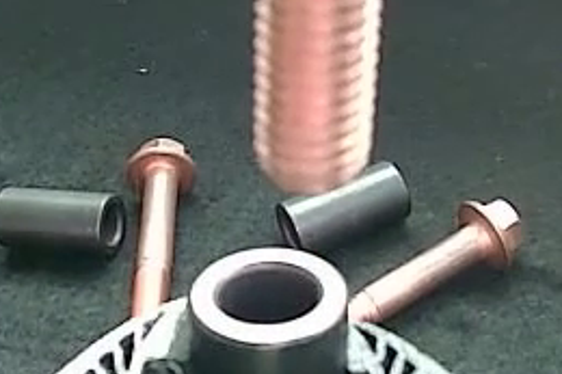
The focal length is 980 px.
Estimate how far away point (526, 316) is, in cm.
24.7
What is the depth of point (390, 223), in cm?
27.0
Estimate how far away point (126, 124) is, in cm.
33.4
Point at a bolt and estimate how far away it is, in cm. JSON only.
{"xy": [491, 228], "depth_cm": 25.0}
